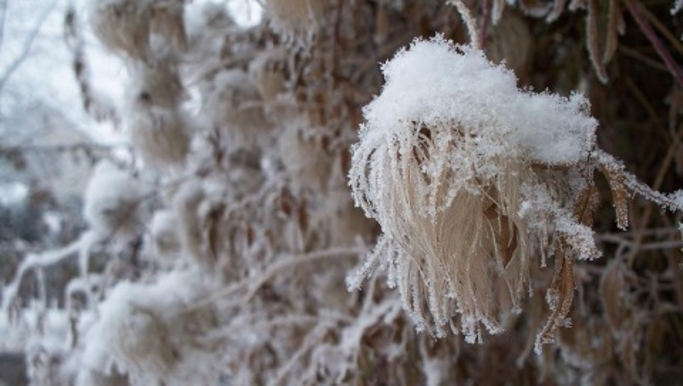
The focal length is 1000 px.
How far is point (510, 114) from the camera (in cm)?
20.1
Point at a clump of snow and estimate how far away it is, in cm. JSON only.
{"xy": [478, 103], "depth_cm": 20.0}
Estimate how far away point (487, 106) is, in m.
0.200
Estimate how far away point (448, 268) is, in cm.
20.4
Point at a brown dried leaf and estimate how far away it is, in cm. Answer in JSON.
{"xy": [558, 298], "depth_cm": 21.3}
